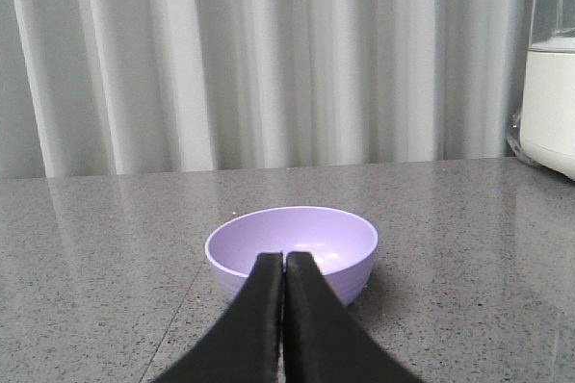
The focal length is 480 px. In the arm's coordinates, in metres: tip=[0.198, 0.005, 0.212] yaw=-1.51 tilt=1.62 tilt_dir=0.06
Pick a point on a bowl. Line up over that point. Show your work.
Bowl: pixel (315, 242)
Going straight down, the gripper lands: below the picture
Gap right in the picture ≈ 0.019 m
Gap up in the picture ≈ 0.278 m
Picture right, in the arm's axes = (cos(yaw), sin(yaw)) = (cos(-1.51), sin(-1.51)) = (0.061, -0.998)
Picture up, in the arm's axes = (-sin(yaw), cos(yaw)) = (0.998, 0.061)
Move = gap right × picture right + gap up × picture up = 0.019 × (0.061, -0.998) + 0.278 × (0.998, 0.061) = (0.279, -0.002) m
Goal = tip + move = (0.198, 0.005) + (0.279, -0.002) = (0.477, 0.003) m
Distance to move = √(0.279² + (-0.002)²) = 0.279 m
Lined up already (within 0.02 m)? 0.279 ≥ 0.02, so no
